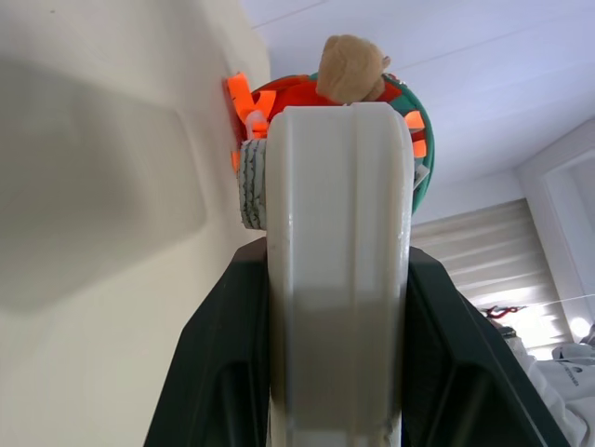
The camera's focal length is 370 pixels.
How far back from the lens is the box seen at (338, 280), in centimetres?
~6.8 cm.
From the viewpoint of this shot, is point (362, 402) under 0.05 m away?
No.
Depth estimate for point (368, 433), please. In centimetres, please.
~7.2 cm.
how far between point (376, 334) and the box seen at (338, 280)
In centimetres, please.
~1.3 cm.
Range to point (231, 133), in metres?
~0.348 m.
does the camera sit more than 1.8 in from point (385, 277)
Yes.
